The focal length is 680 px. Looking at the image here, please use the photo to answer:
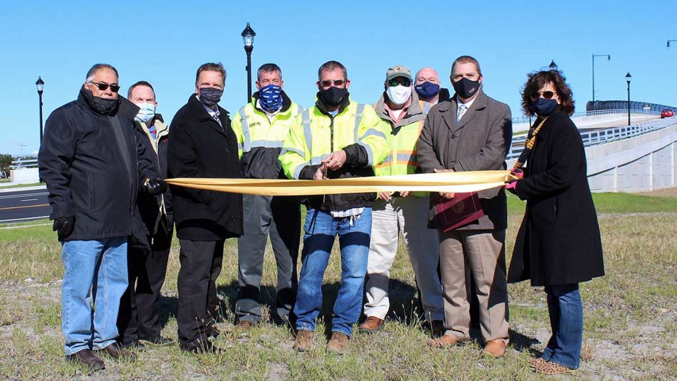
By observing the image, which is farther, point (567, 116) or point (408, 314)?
point (408, 314)

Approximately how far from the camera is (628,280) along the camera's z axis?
8125mm

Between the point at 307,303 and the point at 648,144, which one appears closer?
the point at 307,303

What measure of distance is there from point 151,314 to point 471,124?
3.17 metres

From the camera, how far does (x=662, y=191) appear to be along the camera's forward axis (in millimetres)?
44812

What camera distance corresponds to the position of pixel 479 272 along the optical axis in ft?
18.0

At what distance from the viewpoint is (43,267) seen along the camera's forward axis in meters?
9.19

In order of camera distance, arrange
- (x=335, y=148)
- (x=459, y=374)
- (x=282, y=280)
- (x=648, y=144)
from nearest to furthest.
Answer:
(x=459, y=374), (x=335, y=148), (x=282, y=280), (x=648, y=144)

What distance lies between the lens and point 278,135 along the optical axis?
255 inches

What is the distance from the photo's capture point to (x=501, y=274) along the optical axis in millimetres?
5488

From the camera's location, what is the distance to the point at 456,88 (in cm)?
563

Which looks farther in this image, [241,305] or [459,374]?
[241,305]

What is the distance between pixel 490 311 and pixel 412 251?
1.16m

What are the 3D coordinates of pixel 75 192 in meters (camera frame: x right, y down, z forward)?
(-1.90, 0.02, 4.91)

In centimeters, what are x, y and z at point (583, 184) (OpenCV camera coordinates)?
(177, -5, 491)

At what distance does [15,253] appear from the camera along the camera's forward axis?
10547 mm

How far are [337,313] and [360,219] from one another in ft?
2.61

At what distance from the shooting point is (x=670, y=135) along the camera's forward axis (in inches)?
1972

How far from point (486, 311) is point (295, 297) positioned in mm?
2098

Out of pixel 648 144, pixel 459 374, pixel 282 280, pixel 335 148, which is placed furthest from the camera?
pixel 648 144

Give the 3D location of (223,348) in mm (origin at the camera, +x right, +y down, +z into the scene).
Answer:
(-946, 1293, 5578)

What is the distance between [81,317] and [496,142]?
11.3 feet

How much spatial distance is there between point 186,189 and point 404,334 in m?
2.23
